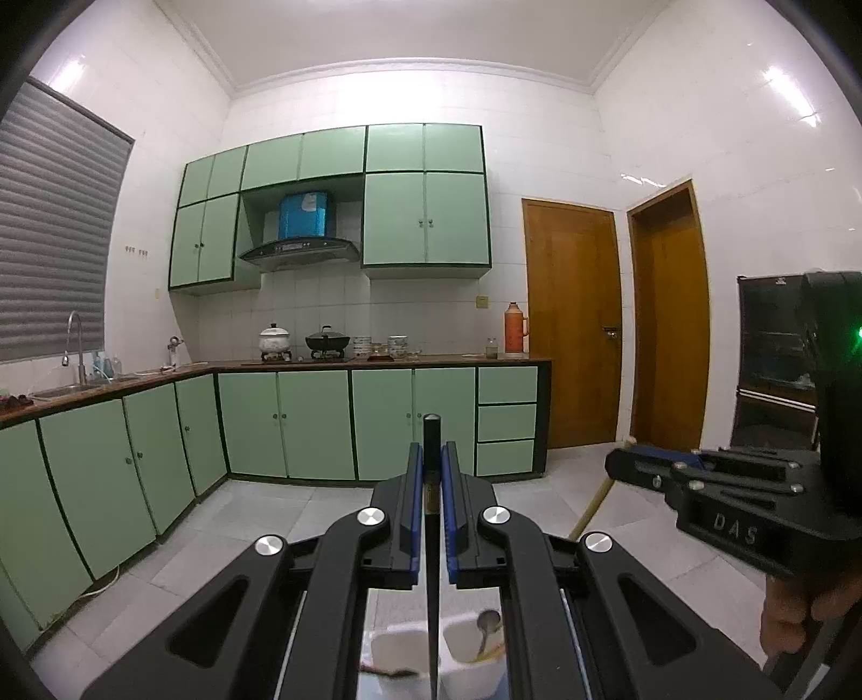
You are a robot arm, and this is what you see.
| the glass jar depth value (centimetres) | 197.4 |
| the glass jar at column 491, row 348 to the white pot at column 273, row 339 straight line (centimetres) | 142.0 |
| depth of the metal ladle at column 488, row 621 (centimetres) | 29.0 |
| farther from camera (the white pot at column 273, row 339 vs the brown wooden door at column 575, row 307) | brown wooden door |
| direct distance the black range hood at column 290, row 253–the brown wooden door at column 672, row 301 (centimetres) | 282.8 |
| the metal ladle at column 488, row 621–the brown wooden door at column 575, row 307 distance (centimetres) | 255.2 |
